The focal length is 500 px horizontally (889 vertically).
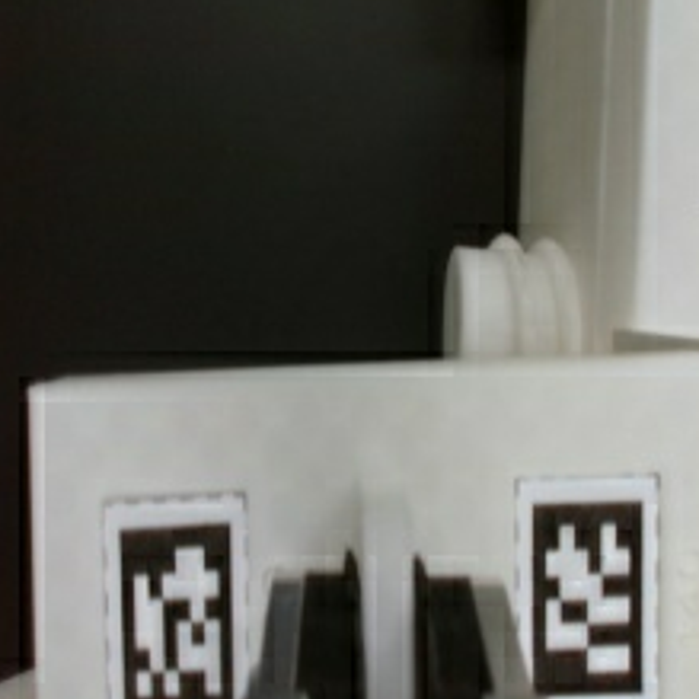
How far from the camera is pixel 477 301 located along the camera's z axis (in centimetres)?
10.9

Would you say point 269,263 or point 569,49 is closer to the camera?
point 569,49

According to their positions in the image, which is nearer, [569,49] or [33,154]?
[569,49]

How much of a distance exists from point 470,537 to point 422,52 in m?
0.082

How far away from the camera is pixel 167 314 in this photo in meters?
0.146

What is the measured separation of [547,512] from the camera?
105 millimetres

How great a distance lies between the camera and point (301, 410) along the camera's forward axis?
10.6cm

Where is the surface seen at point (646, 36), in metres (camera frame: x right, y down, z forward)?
(0.053, -0.032, 0.090)

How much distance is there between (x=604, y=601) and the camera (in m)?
0.105

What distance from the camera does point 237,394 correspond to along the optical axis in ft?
0.347

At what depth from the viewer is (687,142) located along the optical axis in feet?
0.298

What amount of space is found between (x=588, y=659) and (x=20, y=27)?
0.566ft

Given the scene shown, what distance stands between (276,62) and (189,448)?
0.072 metres

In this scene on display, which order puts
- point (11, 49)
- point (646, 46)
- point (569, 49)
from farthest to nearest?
point (11, 49), point (569, 49), point (646, 46)

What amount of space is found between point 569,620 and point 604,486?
17 millimetres

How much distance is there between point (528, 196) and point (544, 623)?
68 mm

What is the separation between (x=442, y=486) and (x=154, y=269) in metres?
0.090

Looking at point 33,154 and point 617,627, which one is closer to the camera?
point 617,627

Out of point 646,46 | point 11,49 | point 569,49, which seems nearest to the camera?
point 646,46

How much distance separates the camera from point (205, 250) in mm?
146

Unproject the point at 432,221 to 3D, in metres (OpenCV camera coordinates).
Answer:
(0.024, -0.021, 0.147)

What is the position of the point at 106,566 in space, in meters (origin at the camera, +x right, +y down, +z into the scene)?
(-0.050, 0.025, 0.106)

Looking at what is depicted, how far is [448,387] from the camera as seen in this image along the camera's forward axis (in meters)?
0.105
